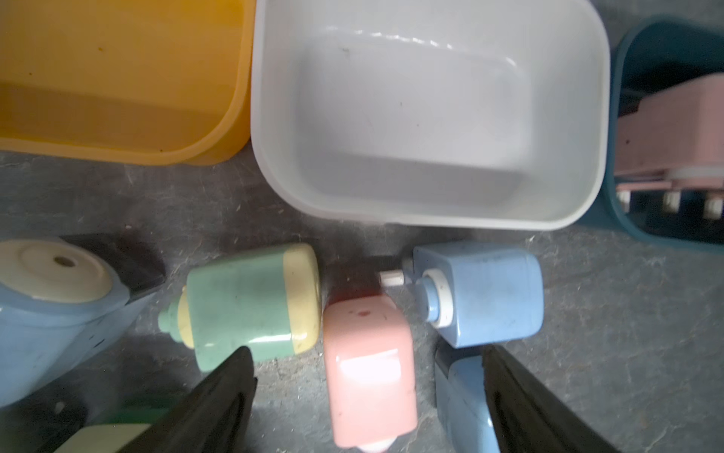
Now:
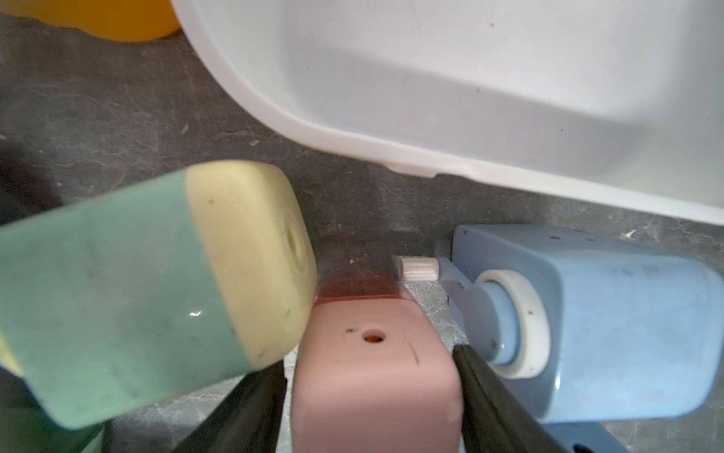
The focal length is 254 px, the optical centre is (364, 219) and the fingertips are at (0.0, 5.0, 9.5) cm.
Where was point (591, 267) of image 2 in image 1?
[466, 260]
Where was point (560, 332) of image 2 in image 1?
[455, 295]
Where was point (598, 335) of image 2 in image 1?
[474, 295]
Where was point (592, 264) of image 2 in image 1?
[467, 258]
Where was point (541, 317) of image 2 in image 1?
[447, 289]
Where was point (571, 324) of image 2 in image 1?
[459, 290]
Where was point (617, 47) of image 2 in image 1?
[496, 126]
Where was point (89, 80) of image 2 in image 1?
[181, 187]
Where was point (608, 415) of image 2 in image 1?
[489, 338]
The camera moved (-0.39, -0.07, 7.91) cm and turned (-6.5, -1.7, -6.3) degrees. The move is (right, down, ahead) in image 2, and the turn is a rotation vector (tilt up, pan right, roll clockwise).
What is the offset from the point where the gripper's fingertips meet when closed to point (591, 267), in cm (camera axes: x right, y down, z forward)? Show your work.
Same point in image 1: (466, 260)
Lens distortion: small
Without the rotation = (466, 260) rotated by (6.5, 1.7, 6.3) degrees = (470, 242)
Disparity in x = 470 - 591 = -121 px
Pixels from centre = 470 - 364 = 106 px
Depth = (focal length × move right - pixels from centre × move ahead) / disparity = (254 × (-0.39) - 106 × 7.91) / (-121) = (-99.06 - 838.46) / (-121) = -937.52 / (-121) = 7.7 cm
Right of the camera = (x - centre x) × depth / focal length = (591 - 364) × 7.7 / 254 = 6.9 cm
Down from the camera = (y - centre y) × depth / focal length = (267 - 219) × 7.7 / 254 = 1.5 cm
From the fingertips = (right, down, depth) - fingertips = (6.9, 1.5, 7.7) - (0.0, 5.0, 9.5) = (6.9, -3.5, -1.8) cm
Is that point where the fingertips would close? no
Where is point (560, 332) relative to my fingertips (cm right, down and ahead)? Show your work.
Same point in image 1: (455, 295)
Lens distortion: small
Without the rotation = (455, 295) rotated by (6.5, 1.7, 6.3) degrees = (454, 275)
Disparity in x = 454 - 560 = -106 px
Pixels from centre = 454 - 364 = 90 px
Depth = (focal length × move right - pixels from centre × move ahead) / disparity = (254 × (-0.39) - 90 × 7.91) / (-106) = (-99.06 - 711.9) / (-106) = -810.96 / (-106) = 7.7 cm
Right of the camera ≈ 5.9 cm
Down from the camera ≈ 3.2 cm
From the fingertips = (right, down, depth) - fingertips = (5.9, 3.2, 7.7) - (0.0, 5.0, 9.5) = (5.9, -1.8, -1.8) cm
Is that point where the fingertips would close? no
